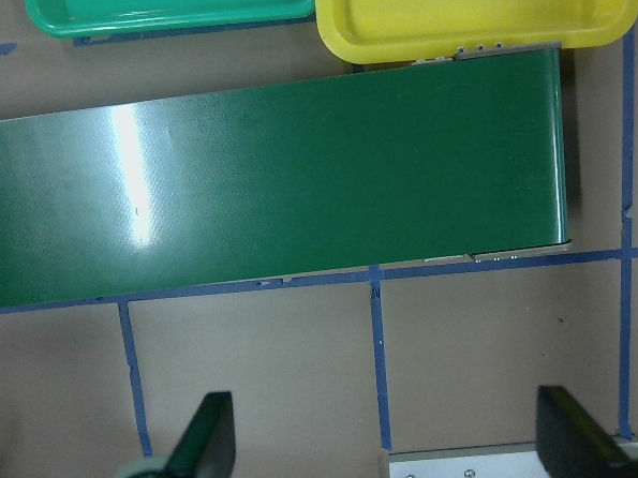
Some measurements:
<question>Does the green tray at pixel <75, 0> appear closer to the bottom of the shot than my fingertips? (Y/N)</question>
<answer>N</answer>
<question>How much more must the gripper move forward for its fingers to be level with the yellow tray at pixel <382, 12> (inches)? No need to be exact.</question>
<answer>about 12 inches</answer>
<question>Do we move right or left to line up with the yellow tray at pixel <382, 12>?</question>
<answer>right</answer>
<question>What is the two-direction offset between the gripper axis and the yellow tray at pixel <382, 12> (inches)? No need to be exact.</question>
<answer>right by 1 inch, up by 8 inches</answer>
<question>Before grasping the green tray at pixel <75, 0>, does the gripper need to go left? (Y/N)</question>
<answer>Y</answer>
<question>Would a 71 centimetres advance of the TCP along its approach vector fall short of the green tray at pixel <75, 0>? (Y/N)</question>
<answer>N</answer>
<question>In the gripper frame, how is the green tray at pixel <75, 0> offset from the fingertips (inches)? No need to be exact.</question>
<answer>left by 10 inches, up by 9 inches, forward by 12 inches</answer>
